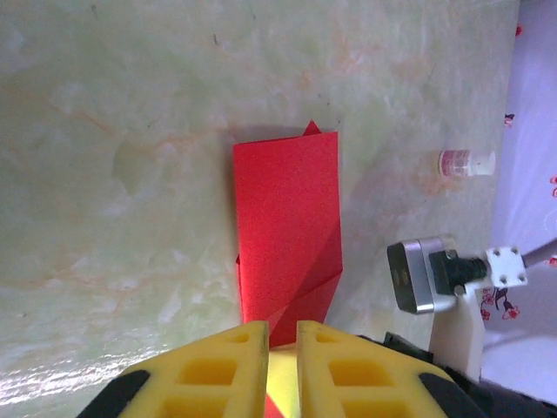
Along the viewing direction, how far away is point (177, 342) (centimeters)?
15.8 cm
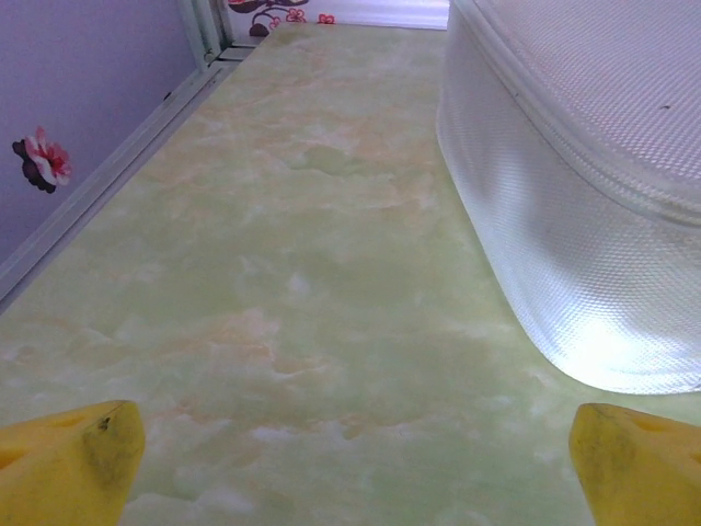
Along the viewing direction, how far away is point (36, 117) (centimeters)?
28.8 cm
